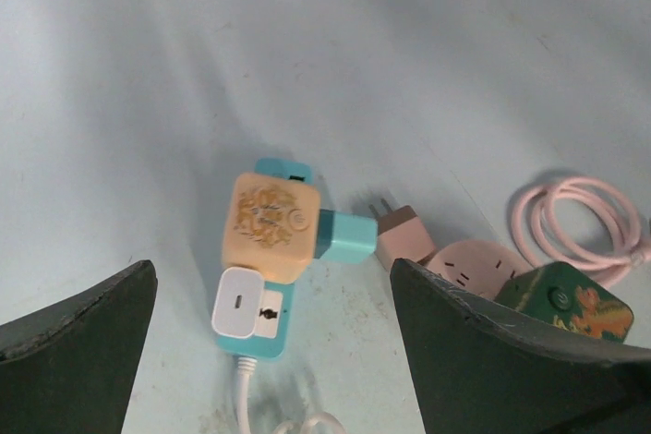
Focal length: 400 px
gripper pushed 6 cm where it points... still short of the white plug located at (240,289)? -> No
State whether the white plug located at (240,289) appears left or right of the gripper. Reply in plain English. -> The white plug located at (240,289) is positioned to the gripper's left.
